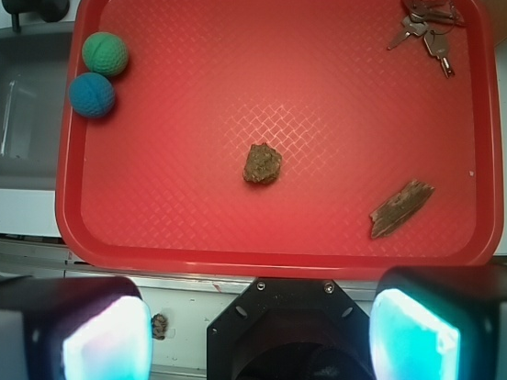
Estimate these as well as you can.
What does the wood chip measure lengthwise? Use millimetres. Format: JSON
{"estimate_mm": 69}
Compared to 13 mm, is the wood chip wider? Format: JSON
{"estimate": true}
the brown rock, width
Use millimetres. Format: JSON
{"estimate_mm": 32}
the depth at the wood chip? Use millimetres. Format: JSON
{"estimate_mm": 277}
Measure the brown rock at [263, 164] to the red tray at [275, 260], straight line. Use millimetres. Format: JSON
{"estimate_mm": 88}
